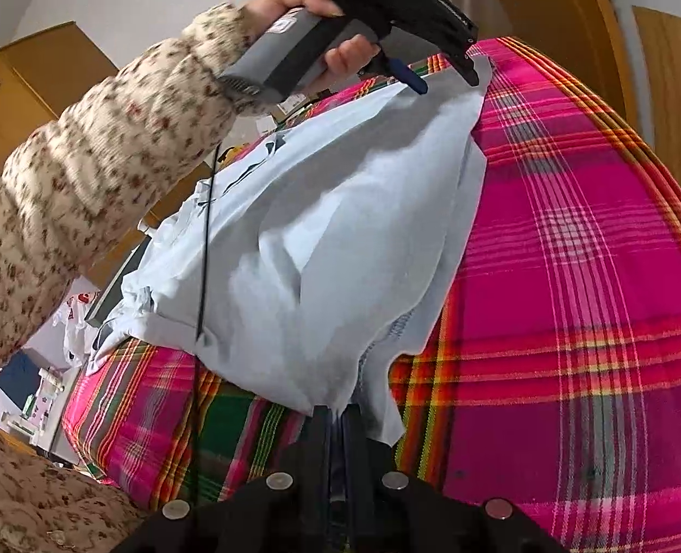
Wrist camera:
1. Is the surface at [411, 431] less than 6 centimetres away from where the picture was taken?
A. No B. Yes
A. No
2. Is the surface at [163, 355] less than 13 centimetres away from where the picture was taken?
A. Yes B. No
B. No
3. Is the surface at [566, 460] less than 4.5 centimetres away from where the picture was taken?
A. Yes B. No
B. No
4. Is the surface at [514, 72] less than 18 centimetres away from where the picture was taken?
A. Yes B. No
B. No
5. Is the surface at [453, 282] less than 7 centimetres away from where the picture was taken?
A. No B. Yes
A. No
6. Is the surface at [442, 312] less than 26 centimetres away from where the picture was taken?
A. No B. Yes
B. Yes
